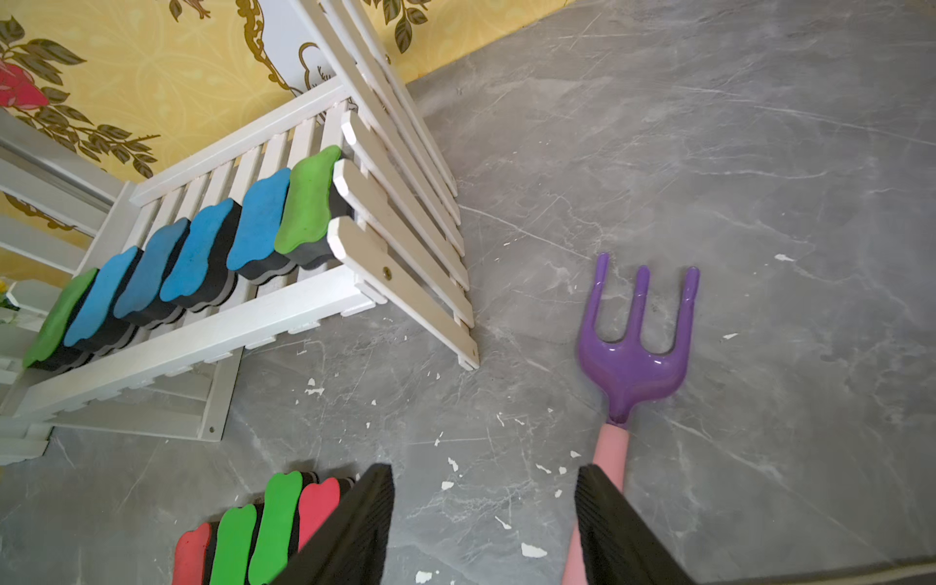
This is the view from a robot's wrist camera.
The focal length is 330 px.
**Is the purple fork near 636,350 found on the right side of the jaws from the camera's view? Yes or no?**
Yes

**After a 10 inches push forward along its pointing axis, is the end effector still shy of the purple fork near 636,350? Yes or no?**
No

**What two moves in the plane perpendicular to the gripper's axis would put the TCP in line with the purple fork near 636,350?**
Right 4.4 inches and down 1.9 inches

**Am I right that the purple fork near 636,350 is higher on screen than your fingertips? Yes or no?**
Yes

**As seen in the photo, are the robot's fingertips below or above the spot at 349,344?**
Below

